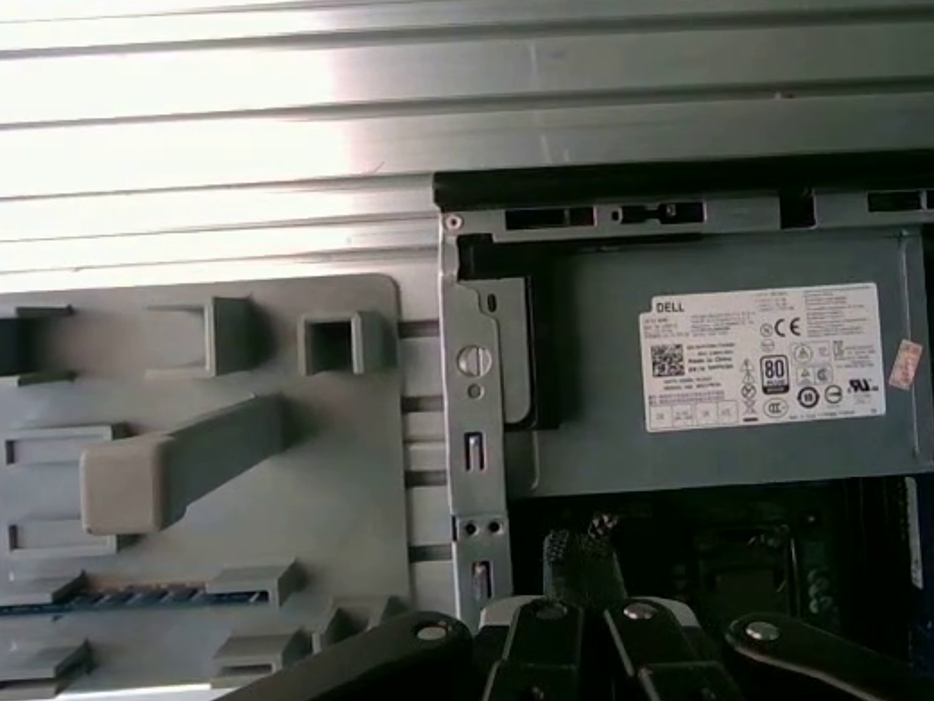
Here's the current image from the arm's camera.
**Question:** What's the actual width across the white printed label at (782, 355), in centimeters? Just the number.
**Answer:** 4.1

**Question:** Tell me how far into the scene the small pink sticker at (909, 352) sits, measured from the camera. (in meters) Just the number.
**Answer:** 0.226

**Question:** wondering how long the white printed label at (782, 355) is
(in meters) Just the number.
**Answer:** 0.077

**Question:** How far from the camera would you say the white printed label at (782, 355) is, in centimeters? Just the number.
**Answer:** 22.5

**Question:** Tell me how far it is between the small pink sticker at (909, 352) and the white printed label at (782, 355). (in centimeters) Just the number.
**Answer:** 4.2

